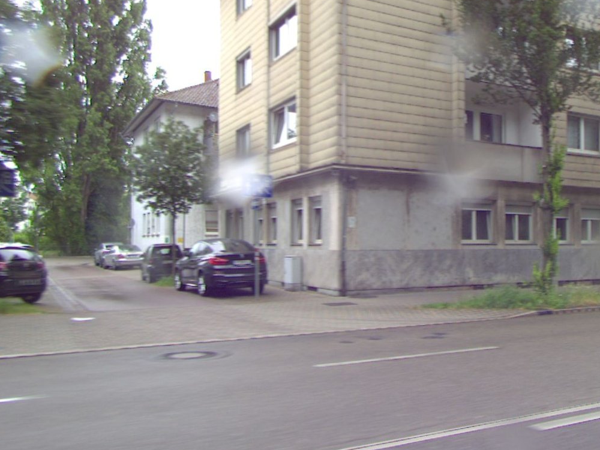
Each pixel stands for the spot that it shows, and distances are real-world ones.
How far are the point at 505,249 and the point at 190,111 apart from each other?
977 inches

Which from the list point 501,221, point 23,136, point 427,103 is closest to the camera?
point 23,136

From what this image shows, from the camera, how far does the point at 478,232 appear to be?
1900 centimetres

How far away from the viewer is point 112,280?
2362 cm

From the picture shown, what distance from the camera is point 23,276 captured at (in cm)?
1540

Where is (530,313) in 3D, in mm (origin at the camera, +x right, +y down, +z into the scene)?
(4948, 1833, 12275)

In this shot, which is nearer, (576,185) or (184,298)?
(184,298)

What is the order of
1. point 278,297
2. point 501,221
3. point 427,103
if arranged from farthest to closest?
point 501,221 → point 427,103 → point 278,297

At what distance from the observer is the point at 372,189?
16.9 m

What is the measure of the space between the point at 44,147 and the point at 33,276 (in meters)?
3.41

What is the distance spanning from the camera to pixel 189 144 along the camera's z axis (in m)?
22.9

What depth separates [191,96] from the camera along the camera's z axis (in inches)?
1485

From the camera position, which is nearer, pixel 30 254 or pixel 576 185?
pixel 30 254

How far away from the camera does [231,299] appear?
51.5 feet

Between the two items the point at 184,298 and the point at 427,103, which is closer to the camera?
the point at 184,298

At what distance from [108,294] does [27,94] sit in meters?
5.92

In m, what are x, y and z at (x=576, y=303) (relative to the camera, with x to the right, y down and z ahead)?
(6.59, 1.80, 13.53)

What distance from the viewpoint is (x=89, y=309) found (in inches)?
540

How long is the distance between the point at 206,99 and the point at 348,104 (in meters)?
23.3

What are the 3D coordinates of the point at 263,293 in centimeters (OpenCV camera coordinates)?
(-96, 181, 1632)

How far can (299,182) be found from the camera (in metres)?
18.6

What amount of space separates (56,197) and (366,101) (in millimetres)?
47400

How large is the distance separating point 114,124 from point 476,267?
152ft
